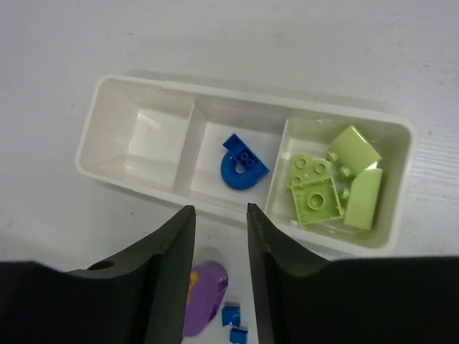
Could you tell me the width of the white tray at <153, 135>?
4 inches
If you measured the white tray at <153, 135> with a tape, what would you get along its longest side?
11 inches
